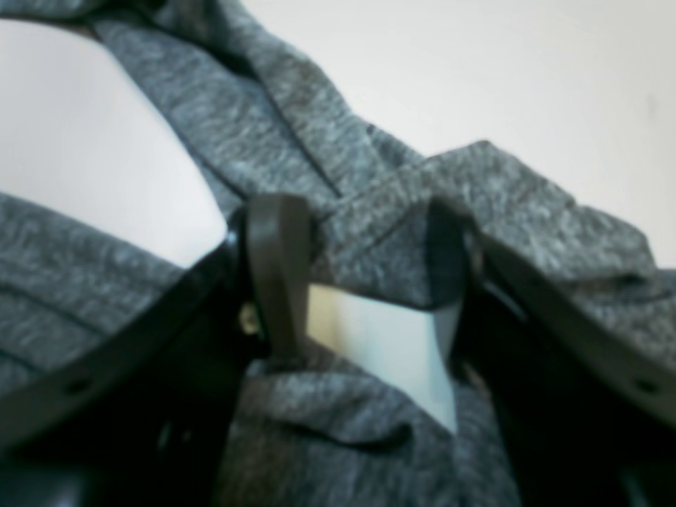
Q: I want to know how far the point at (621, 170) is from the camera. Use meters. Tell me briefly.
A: Along the camera's viewing axis, the point at (621, 170) is 0.132 m out.
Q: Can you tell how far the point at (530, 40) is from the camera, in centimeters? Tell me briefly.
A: From the lens, the point at (530, 40) is about 14.5 cm away.
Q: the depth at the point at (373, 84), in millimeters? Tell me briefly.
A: The point at (373, 84) sits 144 mm from the camera.
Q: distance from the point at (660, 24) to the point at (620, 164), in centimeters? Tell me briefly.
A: The distance from the point at (660, 24) to the point at (620, 164) is 6.6 cm.
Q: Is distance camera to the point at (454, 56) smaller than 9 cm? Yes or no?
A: No
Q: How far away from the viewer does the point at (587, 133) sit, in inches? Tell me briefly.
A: Looking through the camera, the point at (587, 133) is about 5.3 in away.
